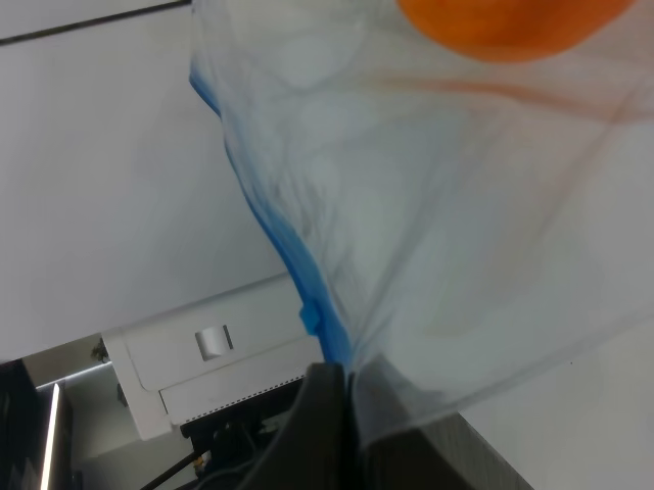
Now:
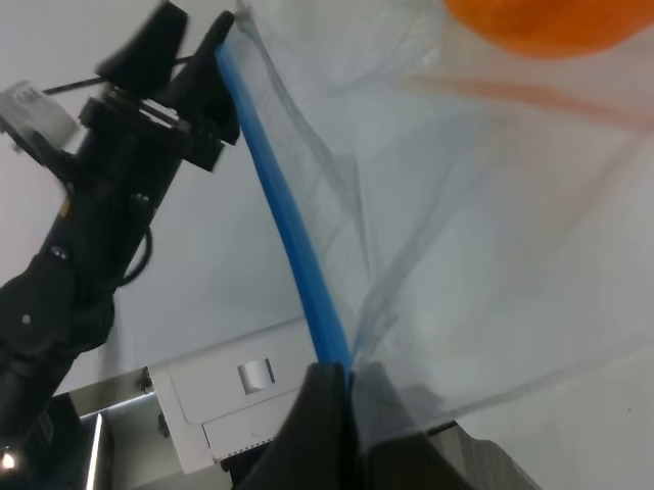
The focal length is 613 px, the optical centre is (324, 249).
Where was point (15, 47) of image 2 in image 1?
out of view
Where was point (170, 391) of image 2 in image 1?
[125, 358]
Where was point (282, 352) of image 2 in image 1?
[240, 318]
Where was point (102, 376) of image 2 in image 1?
[52, 343]
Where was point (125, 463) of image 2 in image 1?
[83, 433]
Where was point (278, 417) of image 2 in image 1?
[236, 382]
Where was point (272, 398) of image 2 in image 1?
[230, 364]
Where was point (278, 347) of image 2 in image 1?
[236, 313]
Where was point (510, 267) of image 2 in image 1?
[458, 224]
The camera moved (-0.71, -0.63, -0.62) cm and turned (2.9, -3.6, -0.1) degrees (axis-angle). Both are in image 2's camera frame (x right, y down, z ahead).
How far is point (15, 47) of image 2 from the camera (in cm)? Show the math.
Match in image 1: out of view, so can't triangulate
Depth by eye ≈ 68.4 cm
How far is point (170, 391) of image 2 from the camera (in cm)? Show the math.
Match in image 1: (125, 358)
Lens distortion: small
Corrected for the turn = (125, 358) rotated by (-2.9, 3.6, 0.1) degrees = (165, 388)
Disparity in x = 165 − 170 = -5 px, too small to triangulate
Depth by eye ≈ 119.1 cm
